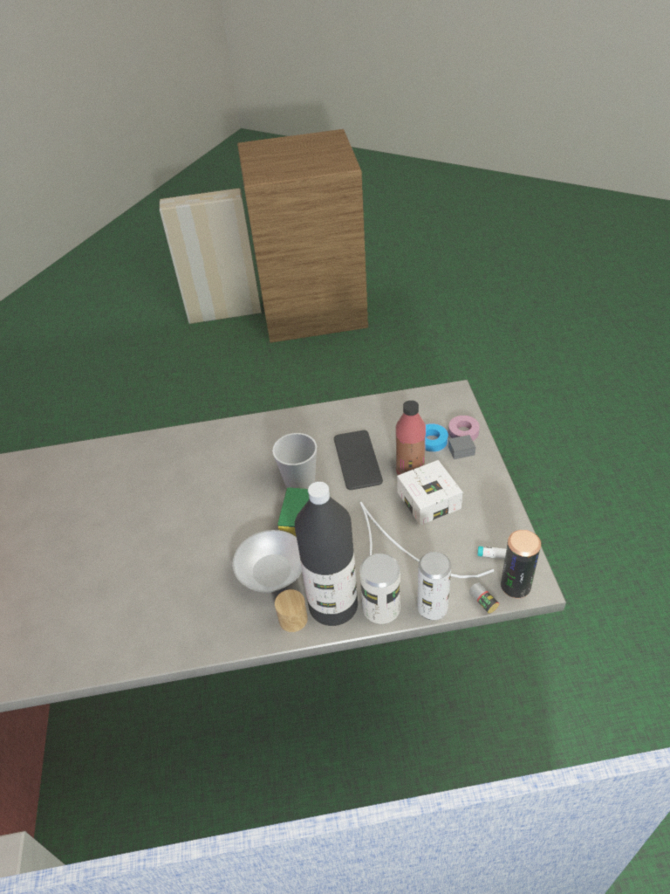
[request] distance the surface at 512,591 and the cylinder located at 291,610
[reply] 0.38 metres
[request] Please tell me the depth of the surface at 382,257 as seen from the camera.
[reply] 3.42 metres
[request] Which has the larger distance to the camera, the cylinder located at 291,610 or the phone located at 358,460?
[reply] the phone
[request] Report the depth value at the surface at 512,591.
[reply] 1.25 metres
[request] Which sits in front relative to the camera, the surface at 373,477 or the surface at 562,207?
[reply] the surface at 373,477
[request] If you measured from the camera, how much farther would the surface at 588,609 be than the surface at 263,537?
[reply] 0.70 metres
